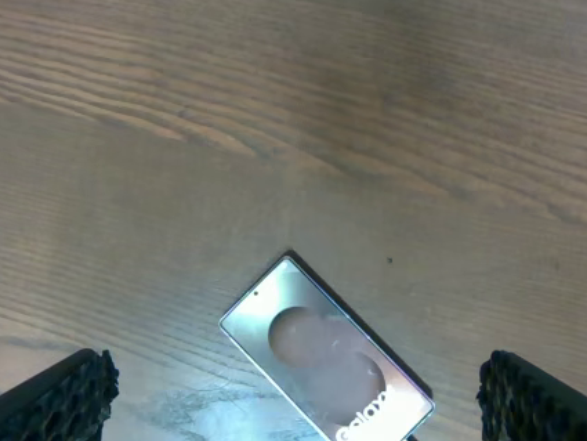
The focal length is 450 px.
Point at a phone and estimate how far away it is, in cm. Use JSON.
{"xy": [293, 329], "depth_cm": 35.0}
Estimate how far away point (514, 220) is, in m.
0.359
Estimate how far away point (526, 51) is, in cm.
37.2
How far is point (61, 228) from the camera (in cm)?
36.6
